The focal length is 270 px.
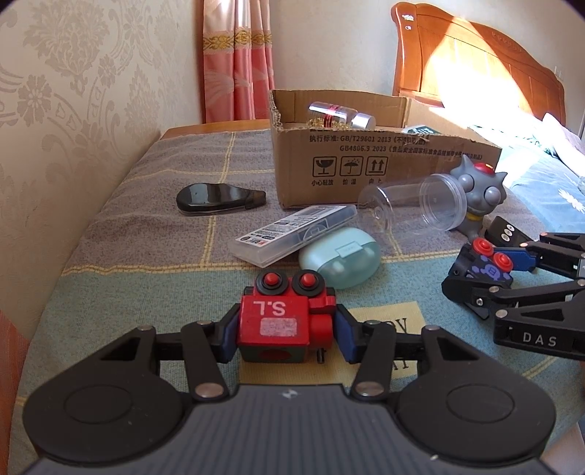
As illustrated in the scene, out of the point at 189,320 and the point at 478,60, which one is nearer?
the point at 189,320

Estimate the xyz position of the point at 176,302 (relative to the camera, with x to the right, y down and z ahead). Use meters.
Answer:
(-0.078, 0.039, 0.175)

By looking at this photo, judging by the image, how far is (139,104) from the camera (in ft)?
1.167

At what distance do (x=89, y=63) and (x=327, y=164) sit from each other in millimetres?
297

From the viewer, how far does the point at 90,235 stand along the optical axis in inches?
8.52

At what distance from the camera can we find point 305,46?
1.145 m

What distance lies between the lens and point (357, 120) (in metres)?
0.325

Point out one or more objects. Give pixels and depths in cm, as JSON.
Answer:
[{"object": "checked cloth", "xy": [128, 270], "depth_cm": 19.2}, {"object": "capsule bottle", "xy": [342, 115], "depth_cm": 32.9}, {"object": "red toy engine", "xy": [283, 322], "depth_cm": 12.9}]

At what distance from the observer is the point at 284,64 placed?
1.197 m

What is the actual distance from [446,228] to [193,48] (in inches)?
33.33

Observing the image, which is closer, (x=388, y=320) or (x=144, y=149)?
(x=388, y=320)

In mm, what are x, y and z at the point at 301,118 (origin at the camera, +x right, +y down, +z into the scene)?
(21, -215, 424)

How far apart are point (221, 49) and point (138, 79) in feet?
1.616

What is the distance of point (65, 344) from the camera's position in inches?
5.33

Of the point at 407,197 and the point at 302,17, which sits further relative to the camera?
the point at 302,17

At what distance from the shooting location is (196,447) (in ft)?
0.133

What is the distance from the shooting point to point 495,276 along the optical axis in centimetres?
15.5

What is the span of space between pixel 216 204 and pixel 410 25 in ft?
4.962
